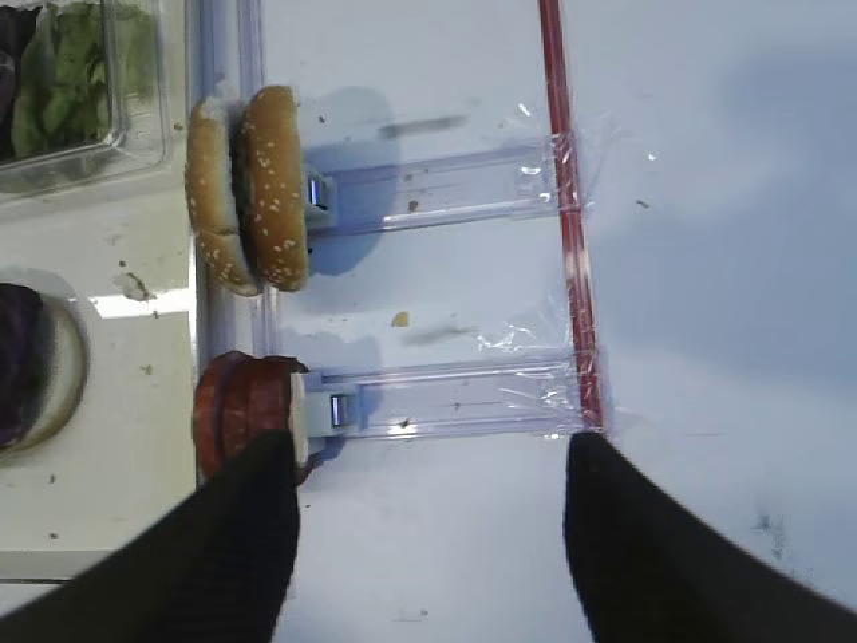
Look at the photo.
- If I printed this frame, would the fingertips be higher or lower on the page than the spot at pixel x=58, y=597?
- higher
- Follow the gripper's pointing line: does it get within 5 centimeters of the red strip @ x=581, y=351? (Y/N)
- N
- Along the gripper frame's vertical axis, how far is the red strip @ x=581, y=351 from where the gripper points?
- down: 6.4 centimeters
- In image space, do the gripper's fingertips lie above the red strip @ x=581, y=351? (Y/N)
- N
